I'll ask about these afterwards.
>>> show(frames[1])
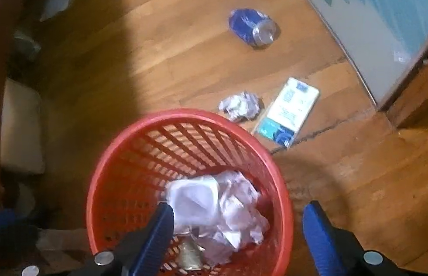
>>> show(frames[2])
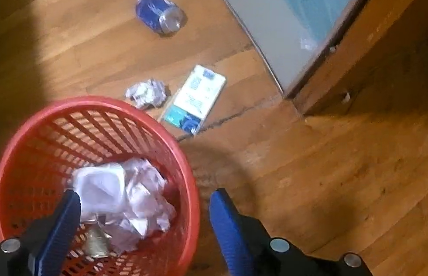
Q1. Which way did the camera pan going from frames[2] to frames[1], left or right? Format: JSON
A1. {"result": "left"}

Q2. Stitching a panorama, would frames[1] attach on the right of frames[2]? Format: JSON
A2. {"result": "no"}

